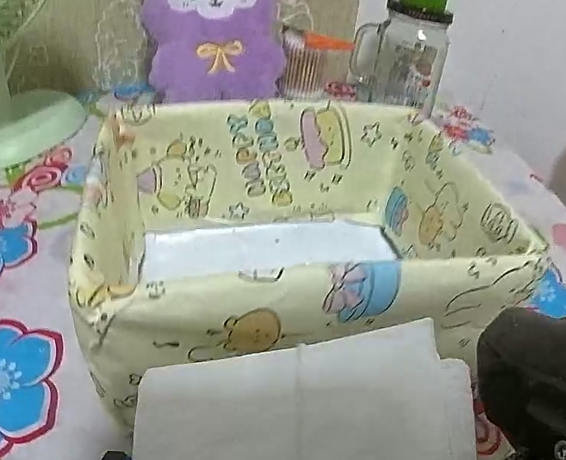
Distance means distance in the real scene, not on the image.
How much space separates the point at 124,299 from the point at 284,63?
16.23 inches

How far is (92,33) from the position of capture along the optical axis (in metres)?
0.509

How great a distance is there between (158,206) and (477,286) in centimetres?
19.7

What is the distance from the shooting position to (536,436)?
86 mm

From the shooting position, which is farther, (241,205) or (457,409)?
(241,205)

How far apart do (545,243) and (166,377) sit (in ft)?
1.197

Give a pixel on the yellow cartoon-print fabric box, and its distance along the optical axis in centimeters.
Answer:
(194,329), 15.0 centimeters

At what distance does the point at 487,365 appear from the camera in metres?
0.108

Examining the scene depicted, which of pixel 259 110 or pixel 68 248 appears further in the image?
pixel 68 248

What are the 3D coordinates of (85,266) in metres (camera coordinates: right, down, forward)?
(-0.068, 0.010, 0.151)

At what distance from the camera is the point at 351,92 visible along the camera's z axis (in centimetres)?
58.0

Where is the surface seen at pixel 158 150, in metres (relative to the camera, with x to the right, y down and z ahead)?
(-0.073, -0.049, 0.270)

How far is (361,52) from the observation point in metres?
0.508

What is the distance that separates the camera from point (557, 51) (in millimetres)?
628

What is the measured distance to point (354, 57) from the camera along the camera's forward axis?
1.707ft

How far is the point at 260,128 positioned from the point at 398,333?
0.200 meters

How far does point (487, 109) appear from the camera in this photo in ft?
2.231

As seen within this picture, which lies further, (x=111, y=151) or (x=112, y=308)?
(x=111, y=151)
